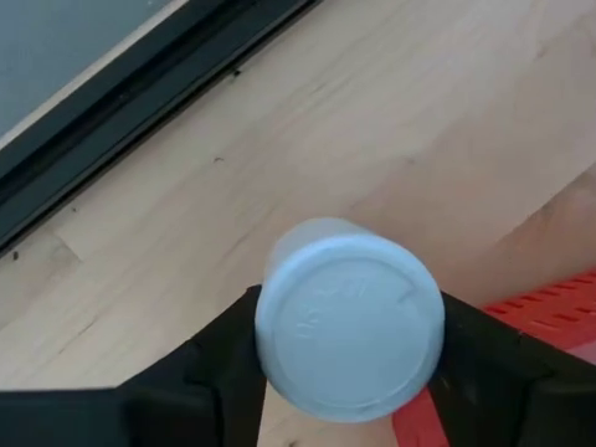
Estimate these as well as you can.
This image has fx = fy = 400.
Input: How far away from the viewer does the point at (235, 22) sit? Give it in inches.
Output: 4.8
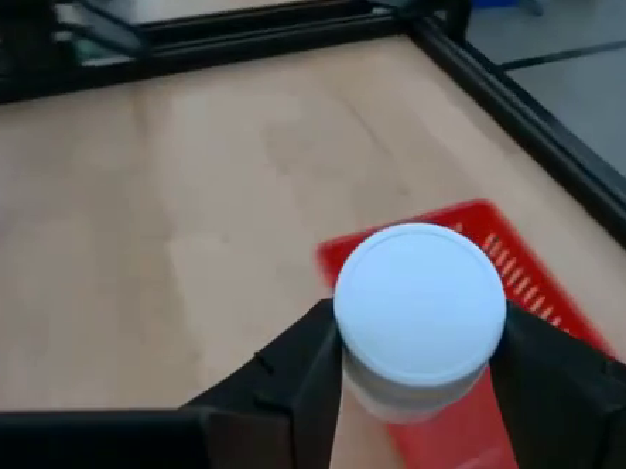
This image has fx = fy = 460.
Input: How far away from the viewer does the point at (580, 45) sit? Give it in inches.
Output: 87.9
